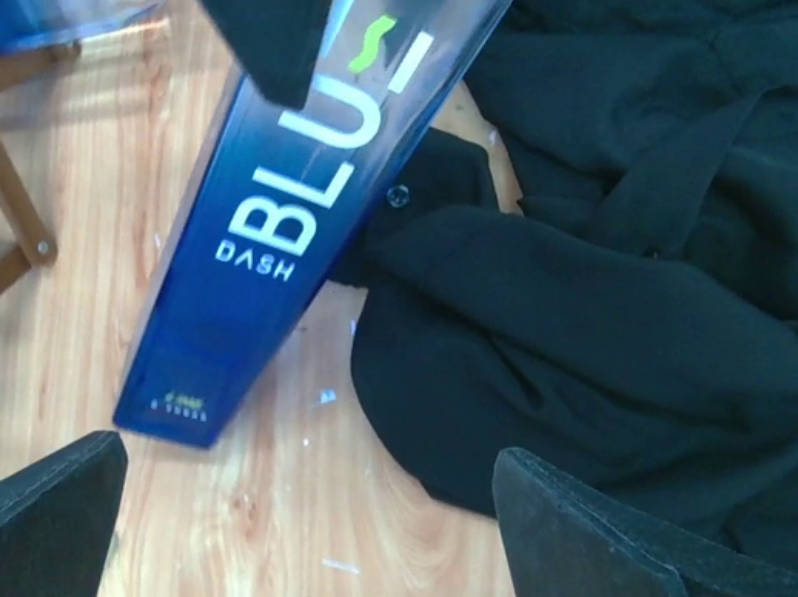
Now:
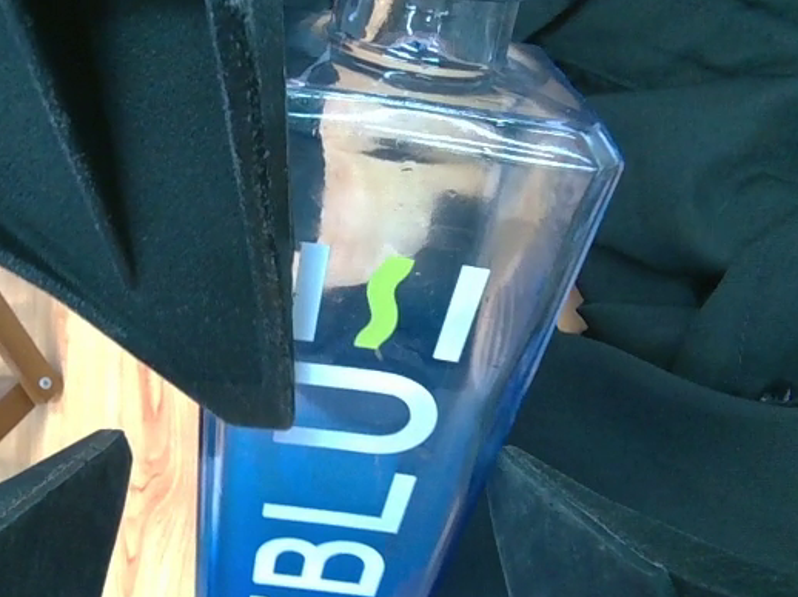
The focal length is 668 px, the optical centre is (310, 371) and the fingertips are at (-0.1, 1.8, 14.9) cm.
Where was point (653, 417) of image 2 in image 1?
[564, 271]
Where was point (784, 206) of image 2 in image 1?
[669, 129]
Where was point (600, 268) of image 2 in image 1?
[537, 167]
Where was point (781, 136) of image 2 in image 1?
[675, 80]
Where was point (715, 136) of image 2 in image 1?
[631, 74]
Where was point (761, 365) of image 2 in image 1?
[640, 236]
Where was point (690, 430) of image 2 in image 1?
[588, 279]
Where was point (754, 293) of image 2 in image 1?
[641, 186]
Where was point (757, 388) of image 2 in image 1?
[636, 253]
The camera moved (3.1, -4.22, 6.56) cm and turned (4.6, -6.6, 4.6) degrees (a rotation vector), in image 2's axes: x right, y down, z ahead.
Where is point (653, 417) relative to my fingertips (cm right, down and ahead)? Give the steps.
Same point in image 1: (564, 271)
Lens distortion: small
Without the rotation = (564, 271) rotated by (-4.6, 6.6, -4.6) degrees = (646, 298)
Parallax in y = 298 - 417 = -119 px
Pixels from centre = 298 - 371 = -73 px
Depth = (focal length * move down - pixels from centre * move ahead) / parallax = (668 * (-4.22) - (-73) * 6.56) / (-119) = (-2818.96 - (-478.88)) / (-119) = -2340.08 / (-119) = 19.7 cm
Right of the camera = (x - centre x) * depth / focal length = (653 - 310) * 19.7 / 668 = 10.1 cm
Down from the camera = (y - centre y) * depth / focal length = (417 - 371) * 19.7 / 668 = 1.4 cm
Offset = (right, down, depth) - fingertips = (10.1, 1.4, 19.7) - (-0.1, 1.8, 14.9) = (10.2, -0.4, 4.8) cm
If I closed now, would that point be between the fingertips? no
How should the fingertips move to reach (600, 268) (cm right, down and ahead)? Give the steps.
Same point in image 1: (537, 167)
Lens distortion: small
Without the rotation = (537, 167) rotated by (-4.6, 6.6, -4.6) degrees = (605, 196)
Parallax in y = 196 - 268 = -72 px
Pixels from centre = 196 - 371 = -175 px
Depth = (focal length * move down - pixels from centre * move ahead) / parallax = (668 * (-4.22) - (-175) * 6.56) / (-72) = (-2818.96 - (-1148)) / (-72) = -1670.96 / (-72) = 23.2 cm
Right of the camera = (x - centre x) * depth / focal length = (600 - 310) * 23.2 / 668 = 10.1 cm
Down from the camera = (y - centre y) * depth / focal length = (268 - 371) * 23.2 / 668 = -3.6 cm
Offset = (right, down, depth) - fingertips = (10.1, -3.6, 23.2) - (-0.1, 1.8, 14.9) = (10.2, -5.4, 8.3) cm
If I closed now, would that point be between the fingertips? no
